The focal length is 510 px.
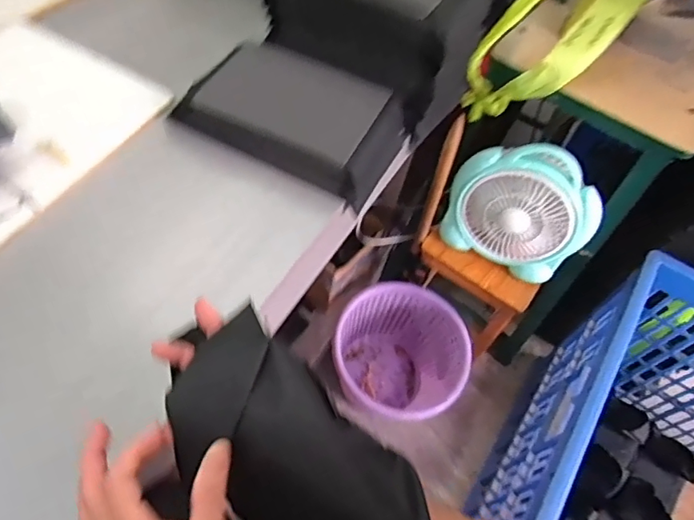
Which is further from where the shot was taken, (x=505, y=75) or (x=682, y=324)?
(x=682, y=324)

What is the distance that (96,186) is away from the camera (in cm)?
61.3

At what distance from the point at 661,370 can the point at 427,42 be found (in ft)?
3.052

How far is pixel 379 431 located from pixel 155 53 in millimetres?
915

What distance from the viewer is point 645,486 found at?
3.728 feet

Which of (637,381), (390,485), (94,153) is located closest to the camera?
(390,485)

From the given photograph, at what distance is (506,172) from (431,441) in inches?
25.57

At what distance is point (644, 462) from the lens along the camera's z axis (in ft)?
3.936

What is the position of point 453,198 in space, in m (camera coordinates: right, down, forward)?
(0.193, -0.112, 0.965)

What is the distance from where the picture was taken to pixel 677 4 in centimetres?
87.8

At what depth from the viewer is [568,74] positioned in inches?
32.08

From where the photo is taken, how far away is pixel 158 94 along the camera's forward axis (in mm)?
699

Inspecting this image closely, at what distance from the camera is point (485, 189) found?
922 millimetres

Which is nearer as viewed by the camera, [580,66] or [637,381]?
[580,66]

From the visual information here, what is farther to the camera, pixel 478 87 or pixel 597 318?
pixel 597 318

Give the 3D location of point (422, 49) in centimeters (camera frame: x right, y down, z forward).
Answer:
(8.9, -25.4, 63.0)

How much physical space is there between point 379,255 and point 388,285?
0.370 feet

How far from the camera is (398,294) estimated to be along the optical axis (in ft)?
3.678

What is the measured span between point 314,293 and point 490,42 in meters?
0.568

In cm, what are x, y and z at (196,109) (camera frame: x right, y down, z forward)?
(-19.0, -19.0, 63.4)

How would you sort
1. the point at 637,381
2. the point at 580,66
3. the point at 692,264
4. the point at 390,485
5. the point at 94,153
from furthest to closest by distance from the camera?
the point at 637,381 > the point at 692,264 > the point at 580,66 > the point at 94,153 > the point at 390,485

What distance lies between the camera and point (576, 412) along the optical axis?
85.3 centimetres

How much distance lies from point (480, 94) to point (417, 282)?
398mm
